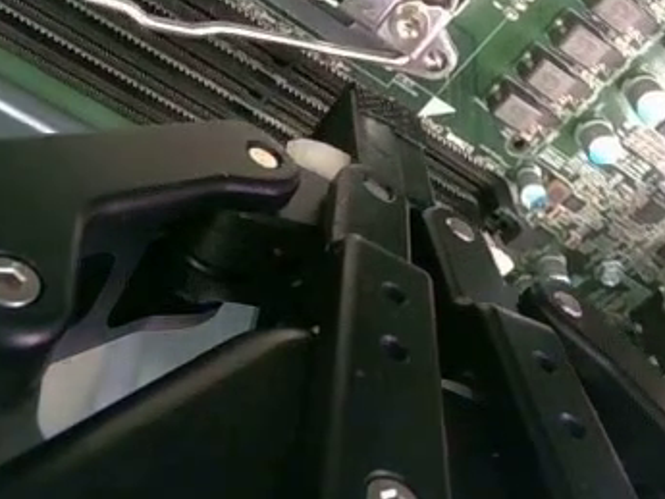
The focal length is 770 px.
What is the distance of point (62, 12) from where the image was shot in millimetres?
164

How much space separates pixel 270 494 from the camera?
71mm

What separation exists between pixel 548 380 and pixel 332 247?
32mm

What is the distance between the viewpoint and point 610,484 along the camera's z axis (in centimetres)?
8.2

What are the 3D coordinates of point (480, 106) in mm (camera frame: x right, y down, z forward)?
(36, -35, 183)

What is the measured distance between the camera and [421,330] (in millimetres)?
92

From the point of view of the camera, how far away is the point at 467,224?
135 millimetres

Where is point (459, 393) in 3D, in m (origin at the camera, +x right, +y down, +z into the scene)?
(0.016, 0.018, 0.099)

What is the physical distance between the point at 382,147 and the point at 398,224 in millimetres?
29

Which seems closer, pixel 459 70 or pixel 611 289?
pixel 459 70

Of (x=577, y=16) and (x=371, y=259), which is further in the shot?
(x=577, y=16)

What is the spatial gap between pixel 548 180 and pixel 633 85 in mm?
32

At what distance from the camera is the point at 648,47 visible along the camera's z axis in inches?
6.80

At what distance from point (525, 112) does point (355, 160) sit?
0.059 meters

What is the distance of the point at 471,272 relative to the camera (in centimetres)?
12.0

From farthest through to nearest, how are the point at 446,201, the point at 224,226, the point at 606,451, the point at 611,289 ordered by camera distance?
the point at 611,289 → the point at 446,201 → the point at 224,226 → the point at 606,451

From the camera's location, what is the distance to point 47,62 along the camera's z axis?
6.78 inches

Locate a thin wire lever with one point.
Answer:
(263, 35)
